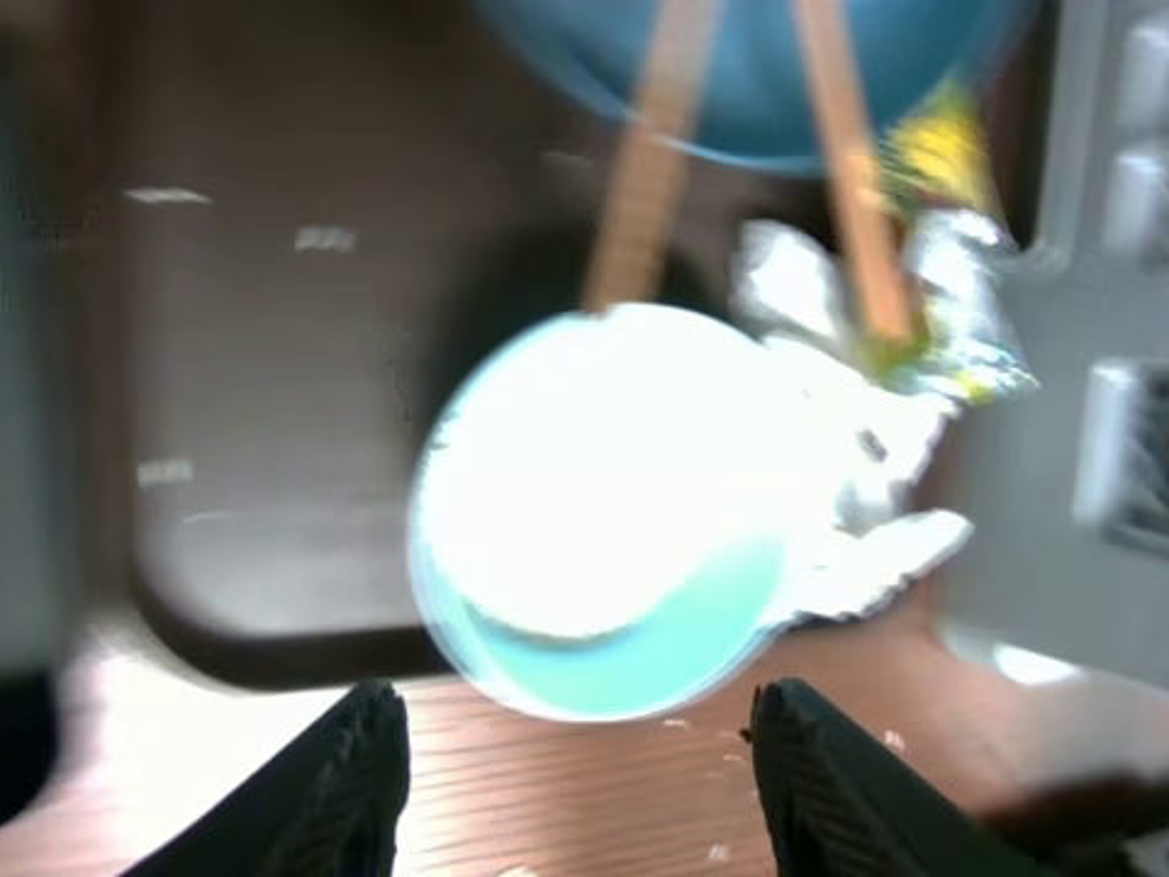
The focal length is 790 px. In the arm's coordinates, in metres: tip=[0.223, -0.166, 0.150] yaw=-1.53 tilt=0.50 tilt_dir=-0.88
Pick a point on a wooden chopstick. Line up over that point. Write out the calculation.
Wooden chopstick: at (651, 159)
Where the gripper would land: (359, 475)
Gap right in the image ≈ 0.067 m
Gap up in the image ≈ 0.086 m
Image right, in the arm's axes = (cos(yaw), sin(yaw)) = (cos(-1.53), sin(-1.53)) = (0.041, -0.999)
Image up, in the arm's axes = (-sin(yaw), cos(yaw)) = (0.999, 0.041)
Move = gap right × image right + gap up × image up = 0.067 × (0.041, -0.999) + 0.086 × (0.999, 0.041) = (0.089, -0.063) m
Target = tip + move = (0.223, -0.166) + (0.089, -0.063) = (0.312, -0.229) m
Distance to move = √(0.089² + (-0.063)²) = 0.109 m
Lined up to begin with (within 0.02 m)? 0.109 ≥ 0.02, so no
